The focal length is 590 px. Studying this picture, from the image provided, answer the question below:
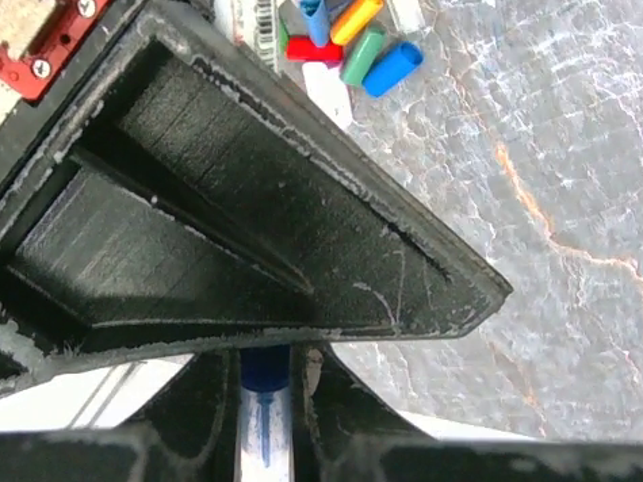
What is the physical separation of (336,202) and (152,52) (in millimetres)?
38

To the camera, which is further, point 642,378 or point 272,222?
point 642,378

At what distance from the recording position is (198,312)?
0.351 feet

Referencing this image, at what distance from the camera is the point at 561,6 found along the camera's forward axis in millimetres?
265

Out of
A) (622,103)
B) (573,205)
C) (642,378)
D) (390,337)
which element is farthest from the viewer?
(642,378)

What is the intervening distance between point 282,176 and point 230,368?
33 millimetres

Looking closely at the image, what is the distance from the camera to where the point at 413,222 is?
0.104 metres

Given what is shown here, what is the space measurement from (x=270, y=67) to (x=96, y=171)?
0.031 metres

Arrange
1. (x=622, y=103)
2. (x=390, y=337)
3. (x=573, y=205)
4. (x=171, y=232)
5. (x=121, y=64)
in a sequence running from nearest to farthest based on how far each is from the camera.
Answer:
(x=121, y=64) → (x=171, y=232) → (x=390, y=337) → (x=622, y=103) → (x=573, y=205)

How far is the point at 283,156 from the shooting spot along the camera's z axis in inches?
3.74

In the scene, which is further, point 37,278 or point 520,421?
point 520,421

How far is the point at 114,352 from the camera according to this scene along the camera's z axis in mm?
106

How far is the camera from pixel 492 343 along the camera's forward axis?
0.447 metres

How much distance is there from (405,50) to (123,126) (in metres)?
0.241

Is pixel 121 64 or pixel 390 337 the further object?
pixel 390 337

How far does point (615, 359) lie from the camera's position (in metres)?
0.408

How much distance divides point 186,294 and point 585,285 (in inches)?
12.85

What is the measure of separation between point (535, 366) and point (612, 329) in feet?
0.236

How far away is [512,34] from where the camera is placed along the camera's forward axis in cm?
28.2

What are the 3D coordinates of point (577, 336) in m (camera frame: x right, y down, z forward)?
(0.171, 0.064, 0.407)

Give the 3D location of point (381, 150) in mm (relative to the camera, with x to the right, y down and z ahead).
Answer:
(35, -55, 359)

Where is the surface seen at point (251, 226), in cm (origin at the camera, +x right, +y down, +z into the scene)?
(-1.2, -0.2, 10.1)

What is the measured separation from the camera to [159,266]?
100 millimetres
